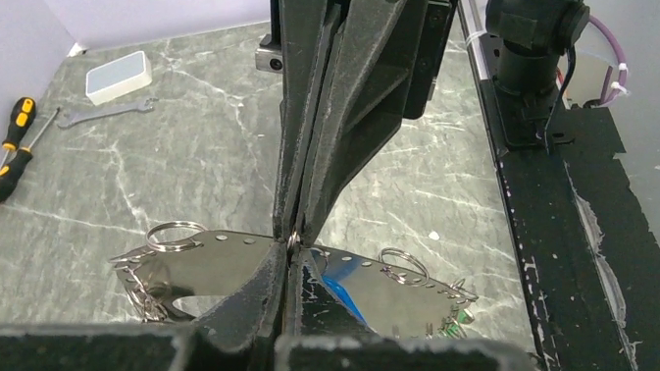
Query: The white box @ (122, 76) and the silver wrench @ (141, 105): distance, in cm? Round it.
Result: Straight line: 8 cm.
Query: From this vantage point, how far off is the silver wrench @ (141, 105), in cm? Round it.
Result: The camera is 66 cm from the silver wrench @ (141, 105).
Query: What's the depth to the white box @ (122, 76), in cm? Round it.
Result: 68 cm or so.
